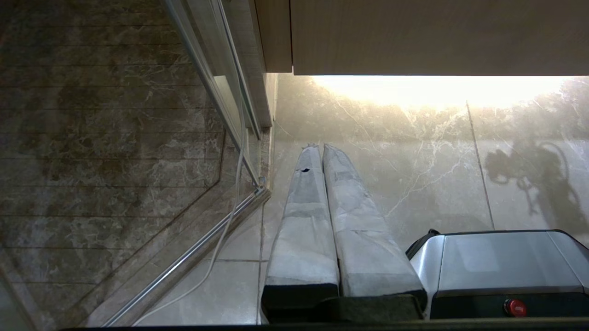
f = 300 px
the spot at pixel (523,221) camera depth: 0.75 meters
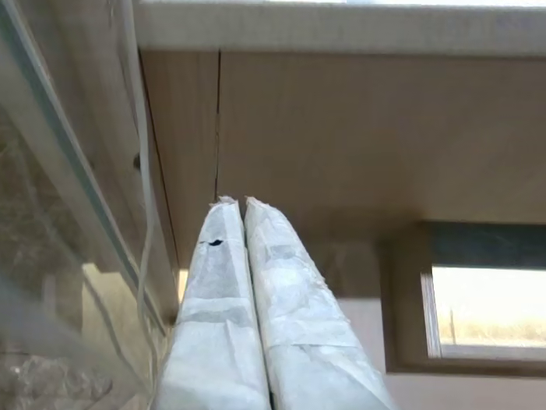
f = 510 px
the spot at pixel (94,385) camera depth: 0.93 meters
